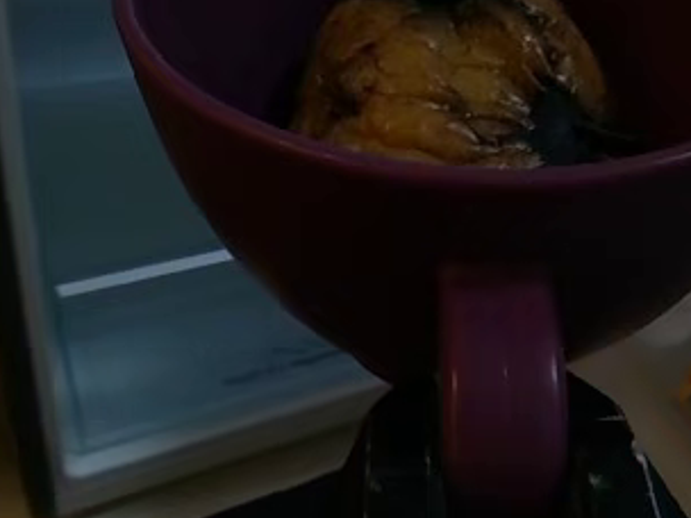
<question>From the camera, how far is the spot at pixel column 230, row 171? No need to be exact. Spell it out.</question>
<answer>Four inches</answer>
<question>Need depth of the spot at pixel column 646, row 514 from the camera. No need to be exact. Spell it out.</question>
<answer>Three inches</answer>
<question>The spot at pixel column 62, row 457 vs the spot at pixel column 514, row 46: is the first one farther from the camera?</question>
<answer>Yep</answer>
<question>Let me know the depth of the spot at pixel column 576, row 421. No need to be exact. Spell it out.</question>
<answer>Three inches</answer>
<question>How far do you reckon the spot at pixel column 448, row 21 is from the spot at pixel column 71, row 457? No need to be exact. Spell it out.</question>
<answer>Twenty-six inches</answer>
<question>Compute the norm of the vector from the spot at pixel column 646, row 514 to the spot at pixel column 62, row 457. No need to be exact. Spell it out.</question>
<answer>Twenty-eight inches</answer>
